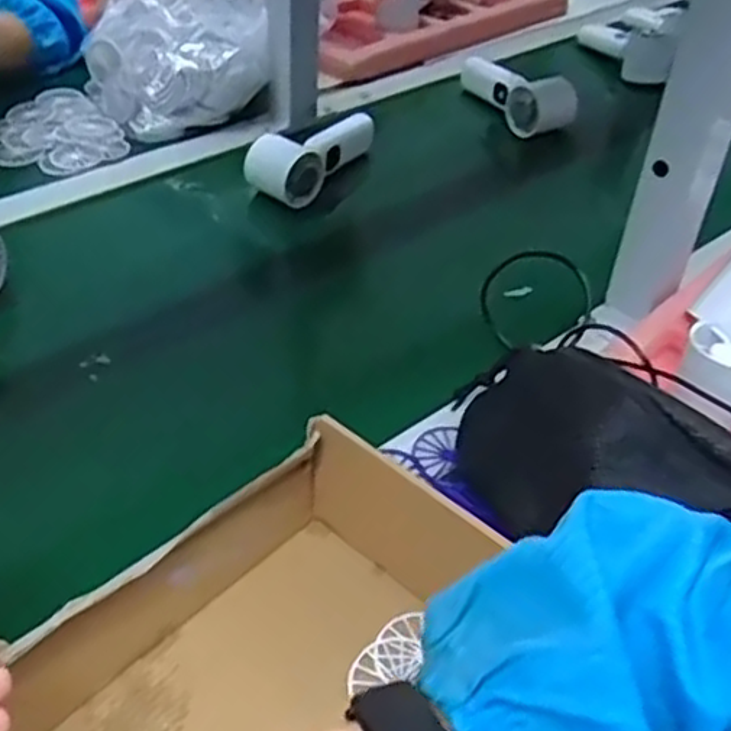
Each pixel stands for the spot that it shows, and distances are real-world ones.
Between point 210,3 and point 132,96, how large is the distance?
140 mm

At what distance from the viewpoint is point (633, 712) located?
0.27 metres

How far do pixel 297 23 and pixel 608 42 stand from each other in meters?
0.47

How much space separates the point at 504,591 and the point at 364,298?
801 mm

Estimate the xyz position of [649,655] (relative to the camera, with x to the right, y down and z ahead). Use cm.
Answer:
(9.1, 9.3, 28.8)

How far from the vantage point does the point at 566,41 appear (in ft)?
3.78

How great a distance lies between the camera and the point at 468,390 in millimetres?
595

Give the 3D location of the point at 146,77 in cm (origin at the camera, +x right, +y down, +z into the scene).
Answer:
(-22.5, -29.6, 87.8)

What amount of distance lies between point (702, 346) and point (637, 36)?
0.66 metres

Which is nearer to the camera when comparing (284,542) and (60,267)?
(284,542)

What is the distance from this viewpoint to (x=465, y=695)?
303 mm

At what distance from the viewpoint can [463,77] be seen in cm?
103.4

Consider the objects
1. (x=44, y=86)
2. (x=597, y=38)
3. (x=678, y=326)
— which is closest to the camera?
(x=678, y=326)

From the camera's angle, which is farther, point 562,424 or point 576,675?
point 562,424

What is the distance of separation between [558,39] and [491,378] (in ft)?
2.45

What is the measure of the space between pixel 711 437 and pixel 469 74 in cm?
65.8

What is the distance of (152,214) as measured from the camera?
88.4cm

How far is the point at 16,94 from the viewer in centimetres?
94.4

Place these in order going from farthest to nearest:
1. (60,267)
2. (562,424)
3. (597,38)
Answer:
(597,38), (60,267), (562,424)

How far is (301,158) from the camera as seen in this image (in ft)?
2.55

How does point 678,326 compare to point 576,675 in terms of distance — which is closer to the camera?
point 576,675

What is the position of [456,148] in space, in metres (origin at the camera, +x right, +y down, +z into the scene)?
(0.105, -0.253, 1.014)

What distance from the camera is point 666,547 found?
326mm
